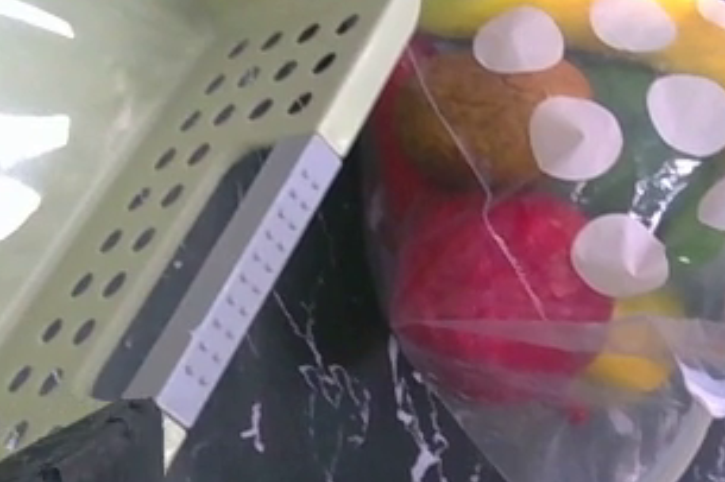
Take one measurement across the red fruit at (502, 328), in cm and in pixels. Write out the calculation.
Real size ≈ 6.2 cm
Opposite edges: (495, 201), (506, 401)
Apparent size = √((506 − 495)² + (401 − 201)²) = 200 px
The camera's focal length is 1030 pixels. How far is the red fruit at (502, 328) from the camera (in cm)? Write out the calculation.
Distance from the camera = focal length × real size ÷ apparent size = 1030 × 6.2 ÷ 200 = 31.9 cm
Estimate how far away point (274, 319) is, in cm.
34.8
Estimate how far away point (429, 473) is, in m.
0.401
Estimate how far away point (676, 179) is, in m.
0.301
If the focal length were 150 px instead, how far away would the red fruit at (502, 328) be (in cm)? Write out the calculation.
Distance from the camera = focal length × real size ÷ apparent size = 150 × 6.2 ÷ 200 = 4.7 cm
